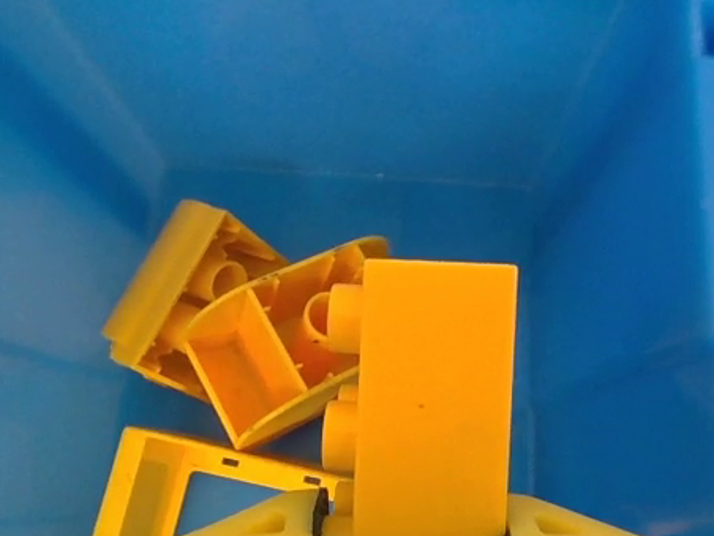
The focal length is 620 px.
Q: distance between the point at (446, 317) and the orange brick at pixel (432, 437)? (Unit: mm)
15mm
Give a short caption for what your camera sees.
Gripping a toy brick above a blue bin
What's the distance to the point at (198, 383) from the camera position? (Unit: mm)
173mm
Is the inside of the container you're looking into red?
No, the inside of the container is blue.
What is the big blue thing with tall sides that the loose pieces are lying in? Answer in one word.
Bin
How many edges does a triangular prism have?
Nine edges
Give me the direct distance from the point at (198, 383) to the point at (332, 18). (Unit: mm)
100mm
